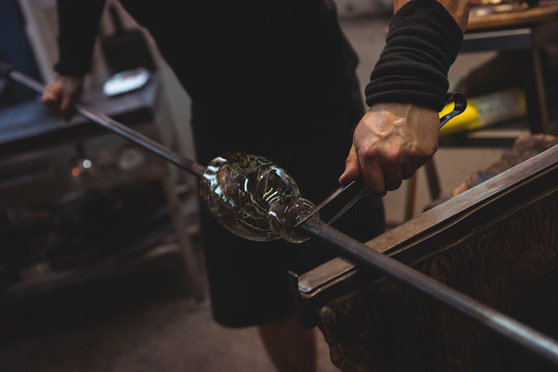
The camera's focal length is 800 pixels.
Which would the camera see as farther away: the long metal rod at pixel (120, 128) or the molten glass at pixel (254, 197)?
It's the long metal rod.
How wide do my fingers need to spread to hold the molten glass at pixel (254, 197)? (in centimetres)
It measures about 10.8 centimetres.
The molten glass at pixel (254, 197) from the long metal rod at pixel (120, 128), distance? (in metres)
About 0.428 metres.
